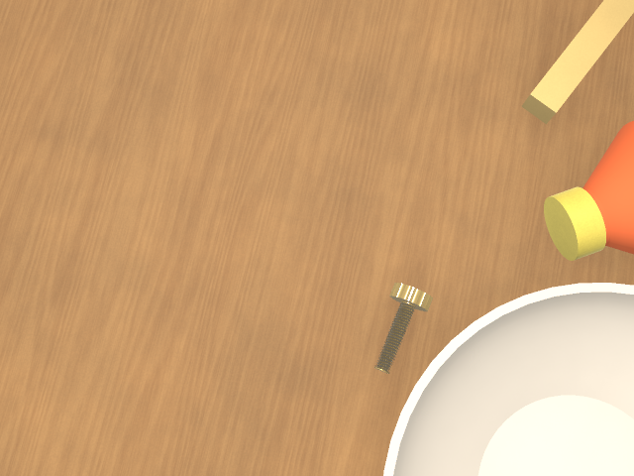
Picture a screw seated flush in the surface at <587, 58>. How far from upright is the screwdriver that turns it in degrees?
0
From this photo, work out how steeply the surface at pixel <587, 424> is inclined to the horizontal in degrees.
0
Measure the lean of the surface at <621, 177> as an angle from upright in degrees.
44
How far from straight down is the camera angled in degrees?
11
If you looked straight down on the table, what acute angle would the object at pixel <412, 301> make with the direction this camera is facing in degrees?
28
